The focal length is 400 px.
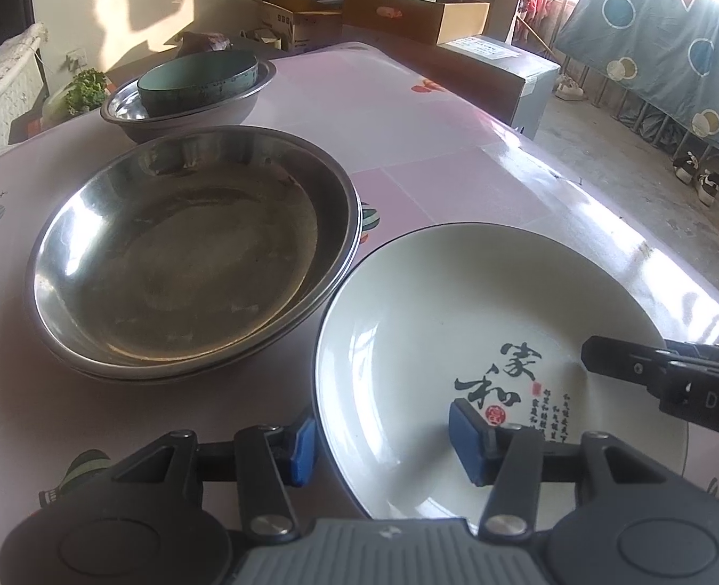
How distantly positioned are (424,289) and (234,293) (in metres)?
0.102

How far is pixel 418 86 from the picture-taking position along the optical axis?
431 mm

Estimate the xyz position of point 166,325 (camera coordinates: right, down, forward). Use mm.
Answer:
(-104, 16, 195)

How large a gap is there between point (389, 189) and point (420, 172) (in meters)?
0.036

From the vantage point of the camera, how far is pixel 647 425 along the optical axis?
0.470ft

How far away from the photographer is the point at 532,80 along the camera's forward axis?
2.696ft

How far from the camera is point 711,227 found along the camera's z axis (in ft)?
4.219

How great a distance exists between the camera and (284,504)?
0.066 metres

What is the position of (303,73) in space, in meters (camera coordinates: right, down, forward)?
(-0.074, -0.274, 0.442)

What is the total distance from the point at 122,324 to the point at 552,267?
23.8 centimetres

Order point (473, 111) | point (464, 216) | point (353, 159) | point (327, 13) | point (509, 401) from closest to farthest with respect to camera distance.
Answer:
point (509, 401)
point (464, 216)
point (353, 159)
point (473, 111)
point (327, 13)

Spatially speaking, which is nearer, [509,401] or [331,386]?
[331,386]

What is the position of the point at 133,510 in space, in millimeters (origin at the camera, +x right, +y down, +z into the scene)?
(-43, 39, 57)

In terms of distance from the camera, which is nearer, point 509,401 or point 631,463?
point 631,463

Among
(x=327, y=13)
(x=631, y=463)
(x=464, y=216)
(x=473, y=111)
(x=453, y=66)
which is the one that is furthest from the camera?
(x=327, y=13)

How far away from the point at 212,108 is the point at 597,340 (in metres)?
0.304

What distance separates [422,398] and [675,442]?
0.406 ft

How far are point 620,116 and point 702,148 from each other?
57.7cm

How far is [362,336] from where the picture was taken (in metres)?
0.173

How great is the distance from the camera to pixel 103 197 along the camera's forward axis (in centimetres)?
22.5

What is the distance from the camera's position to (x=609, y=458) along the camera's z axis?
74 mm

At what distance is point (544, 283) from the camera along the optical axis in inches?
7.83

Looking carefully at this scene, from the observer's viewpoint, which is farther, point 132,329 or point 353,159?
point 353,159
